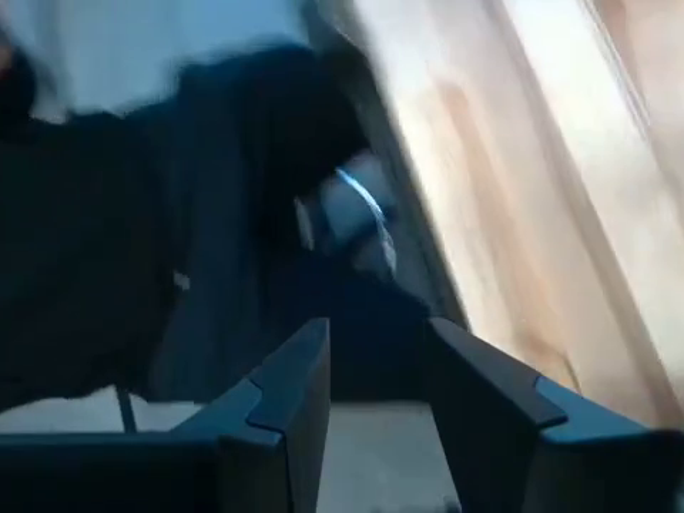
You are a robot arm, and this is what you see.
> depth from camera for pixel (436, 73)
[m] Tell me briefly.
The distance between the lens and pixel (436, 73) is 0.326 m.
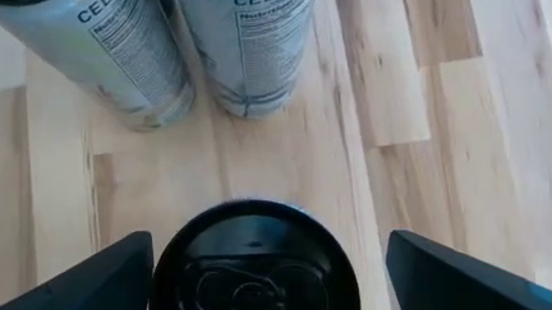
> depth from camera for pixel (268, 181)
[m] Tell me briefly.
The distance between the lens and pixel (268, 181) is 0.268 m.
